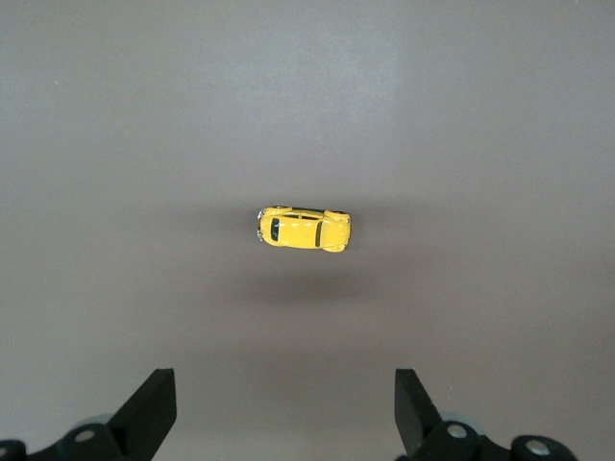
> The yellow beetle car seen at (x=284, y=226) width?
1.8 inches.
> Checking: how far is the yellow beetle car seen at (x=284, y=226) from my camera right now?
16.5 inches.
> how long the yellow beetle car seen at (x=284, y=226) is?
4.2 inches.
